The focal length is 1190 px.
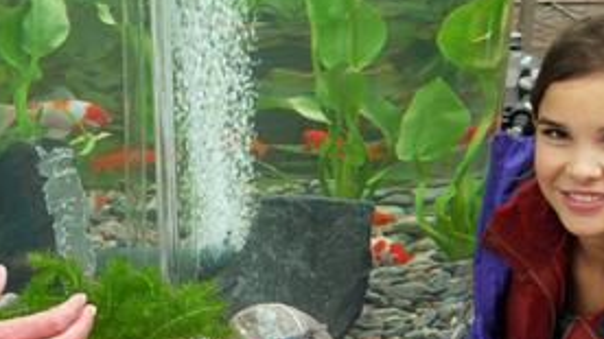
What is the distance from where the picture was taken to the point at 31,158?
2143 mm

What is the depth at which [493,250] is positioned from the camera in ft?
6.21

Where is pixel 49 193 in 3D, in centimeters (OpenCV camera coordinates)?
(-47, 4, 216)

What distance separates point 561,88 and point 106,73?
2.69 ft

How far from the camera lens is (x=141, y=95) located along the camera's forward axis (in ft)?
6.97

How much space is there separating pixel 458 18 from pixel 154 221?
0.68 metres

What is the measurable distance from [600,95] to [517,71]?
4.59ft

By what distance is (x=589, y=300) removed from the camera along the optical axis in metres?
1.83

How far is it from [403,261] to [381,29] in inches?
18.6

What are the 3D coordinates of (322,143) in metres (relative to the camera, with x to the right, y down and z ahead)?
(0.04, -0.05, 2.23)

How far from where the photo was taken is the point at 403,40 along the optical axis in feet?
7.26

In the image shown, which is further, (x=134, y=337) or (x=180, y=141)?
(x=180, y=141)

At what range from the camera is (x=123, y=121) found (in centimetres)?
214

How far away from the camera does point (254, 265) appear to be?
85.1 inches

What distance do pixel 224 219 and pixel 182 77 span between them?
293mm

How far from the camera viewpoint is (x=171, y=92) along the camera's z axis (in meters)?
2.13

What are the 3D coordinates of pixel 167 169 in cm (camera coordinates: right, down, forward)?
(-25, 0, 220)

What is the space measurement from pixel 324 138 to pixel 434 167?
0.75ft

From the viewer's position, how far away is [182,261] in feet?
7.42

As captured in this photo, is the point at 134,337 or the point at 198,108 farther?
the point at 198,108
